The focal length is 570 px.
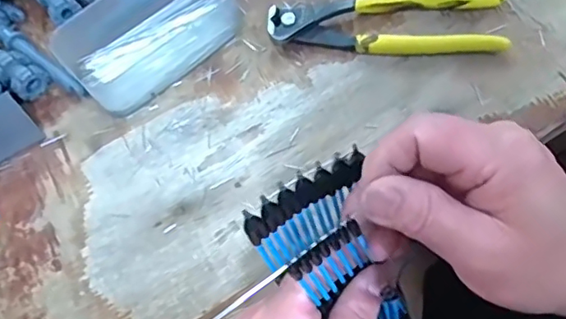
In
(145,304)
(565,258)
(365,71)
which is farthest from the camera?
(365,71)

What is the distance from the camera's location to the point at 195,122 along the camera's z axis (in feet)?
1.31

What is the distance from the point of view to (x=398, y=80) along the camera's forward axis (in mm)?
383

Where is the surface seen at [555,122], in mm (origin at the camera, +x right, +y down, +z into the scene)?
(178, -25, 349)

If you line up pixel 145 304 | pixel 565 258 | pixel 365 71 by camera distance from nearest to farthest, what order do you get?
pixel 565 258 → pixel 145 304 → pixel 365 71

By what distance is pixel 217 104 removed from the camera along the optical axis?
0.40 meters

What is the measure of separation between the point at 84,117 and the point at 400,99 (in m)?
0.22

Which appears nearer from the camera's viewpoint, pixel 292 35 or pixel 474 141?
pixel 474 141

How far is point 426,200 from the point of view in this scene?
0.20 m

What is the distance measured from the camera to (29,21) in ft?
1.52

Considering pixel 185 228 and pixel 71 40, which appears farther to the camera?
pixel 71 40

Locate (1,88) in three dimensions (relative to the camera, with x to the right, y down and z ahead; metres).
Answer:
(-0.183, -0.046, 0.412)

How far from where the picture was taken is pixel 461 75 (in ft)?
1.24

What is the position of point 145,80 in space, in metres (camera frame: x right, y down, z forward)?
(-0.091, -0.053, 0.409)

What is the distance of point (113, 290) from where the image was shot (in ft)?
1.17

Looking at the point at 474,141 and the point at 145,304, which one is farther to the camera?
the point at 145,304

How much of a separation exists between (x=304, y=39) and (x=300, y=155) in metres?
0.09

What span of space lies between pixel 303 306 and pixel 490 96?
21.3cm

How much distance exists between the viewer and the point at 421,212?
203 millimetres

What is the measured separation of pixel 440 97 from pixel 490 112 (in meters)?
0.04

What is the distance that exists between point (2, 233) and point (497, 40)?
0.34m

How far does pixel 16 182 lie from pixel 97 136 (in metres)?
0.06

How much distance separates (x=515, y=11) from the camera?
1.295 feet
